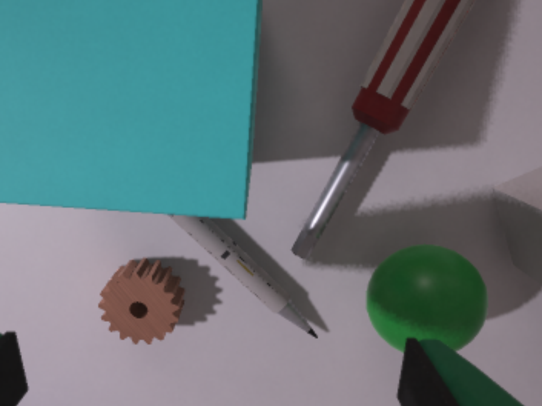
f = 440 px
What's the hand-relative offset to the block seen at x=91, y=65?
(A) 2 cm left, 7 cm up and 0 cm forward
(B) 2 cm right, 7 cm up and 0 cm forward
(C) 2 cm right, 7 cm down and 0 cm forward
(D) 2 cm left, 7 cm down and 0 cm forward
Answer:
A
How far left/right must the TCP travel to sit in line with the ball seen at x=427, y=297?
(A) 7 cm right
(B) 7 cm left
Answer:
A
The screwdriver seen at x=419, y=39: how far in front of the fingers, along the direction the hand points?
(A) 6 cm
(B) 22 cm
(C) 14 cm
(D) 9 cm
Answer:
A
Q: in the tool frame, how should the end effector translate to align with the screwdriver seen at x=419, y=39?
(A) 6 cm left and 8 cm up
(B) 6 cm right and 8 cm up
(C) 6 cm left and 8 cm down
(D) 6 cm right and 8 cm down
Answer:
B
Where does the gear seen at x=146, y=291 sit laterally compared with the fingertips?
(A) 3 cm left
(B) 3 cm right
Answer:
A
